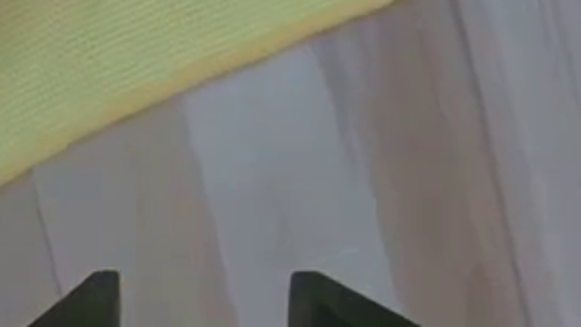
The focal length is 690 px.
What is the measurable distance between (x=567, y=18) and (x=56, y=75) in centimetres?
13.9

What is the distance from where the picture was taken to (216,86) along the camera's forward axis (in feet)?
0.602

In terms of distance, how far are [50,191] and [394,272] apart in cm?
9.5

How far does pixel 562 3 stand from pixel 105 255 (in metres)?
0.141

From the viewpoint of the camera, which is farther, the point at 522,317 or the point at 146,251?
the point at 522,317

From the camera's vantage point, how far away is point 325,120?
191 millimetres

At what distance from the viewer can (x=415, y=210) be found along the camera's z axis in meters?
0.198

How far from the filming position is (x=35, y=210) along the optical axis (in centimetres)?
17.2

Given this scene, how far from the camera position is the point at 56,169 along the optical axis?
0.568 ft

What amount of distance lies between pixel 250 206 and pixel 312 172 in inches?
0.75

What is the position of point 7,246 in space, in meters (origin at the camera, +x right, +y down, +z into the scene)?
(-0.074, 0.022, 0.170)

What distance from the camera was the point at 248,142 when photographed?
0.186m

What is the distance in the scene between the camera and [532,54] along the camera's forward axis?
205mm

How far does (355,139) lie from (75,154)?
75mm

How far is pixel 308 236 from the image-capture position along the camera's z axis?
191 millimetres

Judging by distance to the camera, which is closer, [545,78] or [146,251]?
[146,251]

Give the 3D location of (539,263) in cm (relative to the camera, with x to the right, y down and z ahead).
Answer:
(6.6, 2.8, 20.7)

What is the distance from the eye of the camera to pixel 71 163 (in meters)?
0.174

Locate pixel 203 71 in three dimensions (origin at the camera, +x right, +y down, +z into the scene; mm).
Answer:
(-23, -24, 183)

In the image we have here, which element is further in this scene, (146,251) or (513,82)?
(513,82)

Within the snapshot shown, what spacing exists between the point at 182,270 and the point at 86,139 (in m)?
0.043
